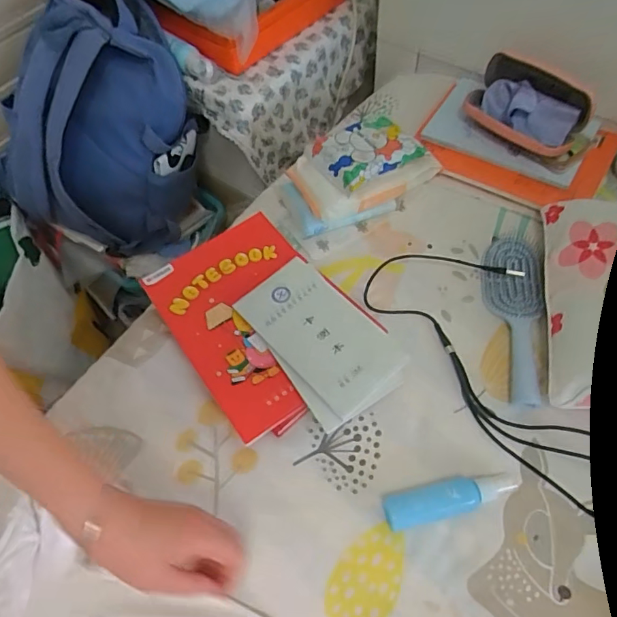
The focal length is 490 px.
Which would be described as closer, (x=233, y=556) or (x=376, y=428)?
(x=233, y=556)

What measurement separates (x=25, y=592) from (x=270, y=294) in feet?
1.24

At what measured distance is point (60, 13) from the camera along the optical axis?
74.8cm

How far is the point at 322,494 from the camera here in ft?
1.63

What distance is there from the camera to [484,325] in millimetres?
585

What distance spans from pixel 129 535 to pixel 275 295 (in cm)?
30.3

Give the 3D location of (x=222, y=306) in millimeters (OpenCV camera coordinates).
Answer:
(-104, -2, 597)

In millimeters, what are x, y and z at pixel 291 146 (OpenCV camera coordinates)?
(-31, -293, 891)

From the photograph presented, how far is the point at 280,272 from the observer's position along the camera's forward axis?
0.61 m

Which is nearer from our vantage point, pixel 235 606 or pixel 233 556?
pixel 233 556

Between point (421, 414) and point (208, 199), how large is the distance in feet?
2.21

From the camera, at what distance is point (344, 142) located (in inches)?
25.63

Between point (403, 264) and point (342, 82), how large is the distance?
1.637ft

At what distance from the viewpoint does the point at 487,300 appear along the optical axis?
1.966ft

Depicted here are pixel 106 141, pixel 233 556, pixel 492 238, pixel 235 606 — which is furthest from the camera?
pixel 106 141

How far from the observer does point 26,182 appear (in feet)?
2.83

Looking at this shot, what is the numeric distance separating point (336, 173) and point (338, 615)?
1.608 ft

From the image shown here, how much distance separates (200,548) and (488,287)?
1.416 ft

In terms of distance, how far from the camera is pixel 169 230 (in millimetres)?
894

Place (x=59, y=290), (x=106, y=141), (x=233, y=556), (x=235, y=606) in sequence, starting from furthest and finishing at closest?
(x=59, y=290) > (x=106, y=141) > (x=235, y=606) > (x=233, y=556)

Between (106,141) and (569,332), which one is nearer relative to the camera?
(569,332)

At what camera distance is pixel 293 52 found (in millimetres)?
837

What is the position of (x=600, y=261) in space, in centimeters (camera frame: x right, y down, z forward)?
(32.8, -5.3, 55.2)
